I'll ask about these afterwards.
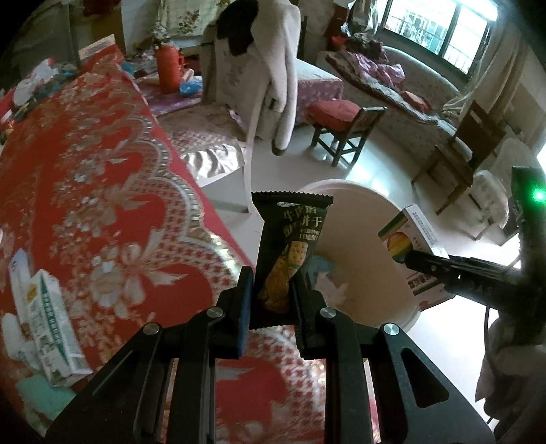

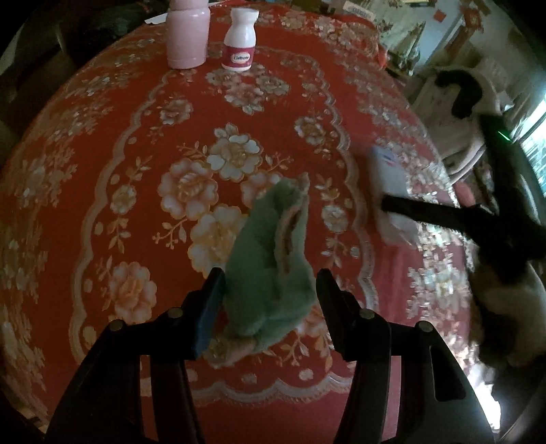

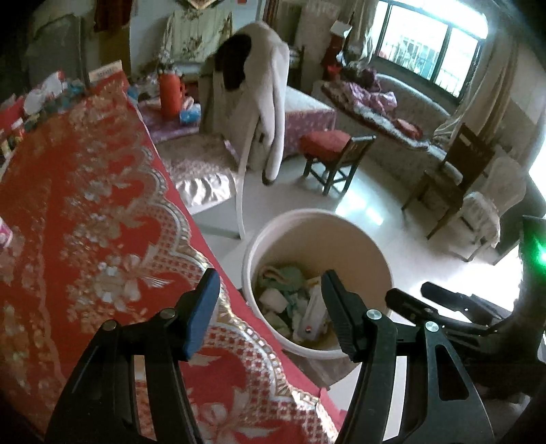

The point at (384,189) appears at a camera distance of 1.708 m.
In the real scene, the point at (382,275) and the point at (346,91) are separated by 2.344 m, point to point.
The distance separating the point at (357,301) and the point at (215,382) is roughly 0.172 m.
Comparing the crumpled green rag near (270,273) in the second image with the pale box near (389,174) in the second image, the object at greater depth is the pale box.
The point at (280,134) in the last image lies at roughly 0.681 m from the camera.
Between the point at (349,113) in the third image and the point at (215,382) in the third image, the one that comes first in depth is the point at (215,382) in the third image.
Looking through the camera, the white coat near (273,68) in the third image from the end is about 0.448 m away.
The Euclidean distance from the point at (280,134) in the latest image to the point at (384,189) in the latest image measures 1.444 m.
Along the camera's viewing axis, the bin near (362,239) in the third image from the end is 0.412 m out.
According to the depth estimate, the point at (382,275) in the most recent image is 0.343 m from the camera.
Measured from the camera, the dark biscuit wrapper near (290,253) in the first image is 0.106 m away.
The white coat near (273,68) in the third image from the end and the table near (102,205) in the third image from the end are 0.507 m apart.
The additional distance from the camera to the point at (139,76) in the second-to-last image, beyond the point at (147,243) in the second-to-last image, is 0.082 m.
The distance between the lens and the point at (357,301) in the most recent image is 0.091 m.
